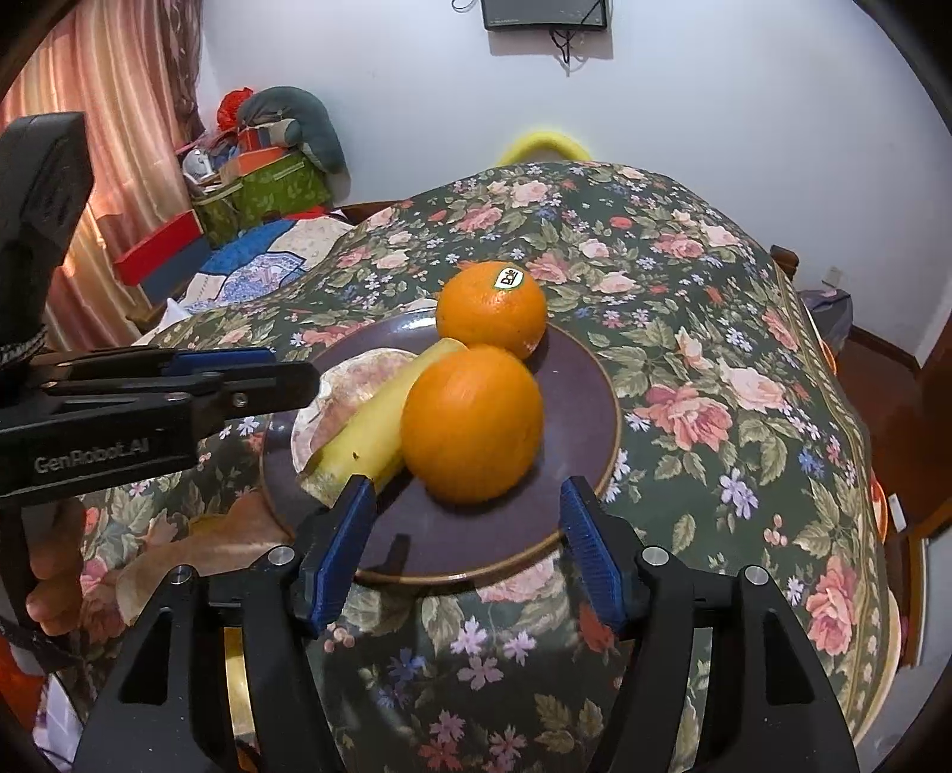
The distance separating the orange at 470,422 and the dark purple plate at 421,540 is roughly 5.6 centimeters.
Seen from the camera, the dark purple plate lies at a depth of 14.3 centimeters.
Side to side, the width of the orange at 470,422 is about 5.7 centimeters.
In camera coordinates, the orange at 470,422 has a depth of 13.1 centimeters.
